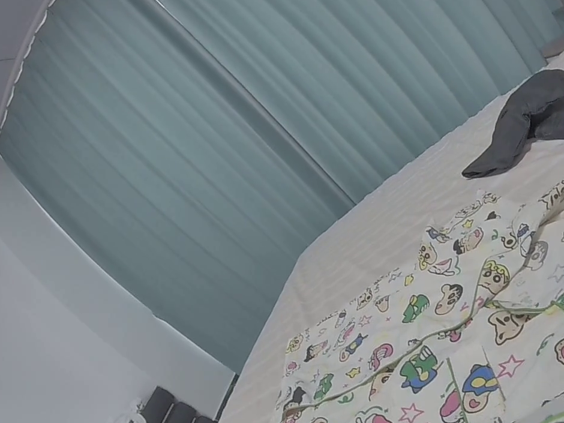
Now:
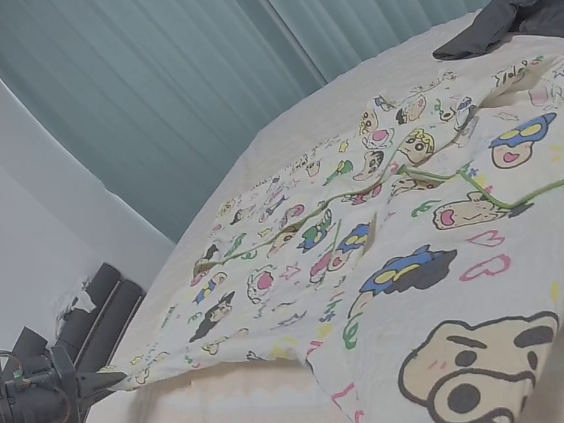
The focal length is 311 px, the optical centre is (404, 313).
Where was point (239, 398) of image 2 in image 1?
out of view
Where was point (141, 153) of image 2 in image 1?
[186, 281]
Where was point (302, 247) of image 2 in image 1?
[408, 387]
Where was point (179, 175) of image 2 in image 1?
[224, 300]
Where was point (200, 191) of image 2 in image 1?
[245, 313]
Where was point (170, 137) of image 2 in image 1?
[212, 265]
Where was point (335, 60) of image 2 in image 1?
[356, 179]
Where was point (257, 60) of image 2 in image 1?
[286, 188]
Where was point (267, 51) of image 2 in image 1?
[295, 180]
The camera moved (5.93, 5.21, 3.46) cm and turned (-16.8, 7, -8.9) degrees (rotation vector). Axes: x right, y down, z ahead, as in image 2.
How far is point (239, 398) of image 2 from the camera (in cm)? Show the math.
Match in image 1: out of view, so can't triangulate
Depth by eye ~ 22.6 cm
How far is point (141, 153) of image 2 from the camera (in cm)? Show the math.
Match in image 1: (186, 281)
Lens distortion: too large to triangulate
Depth by eye ~ 143.9 cm
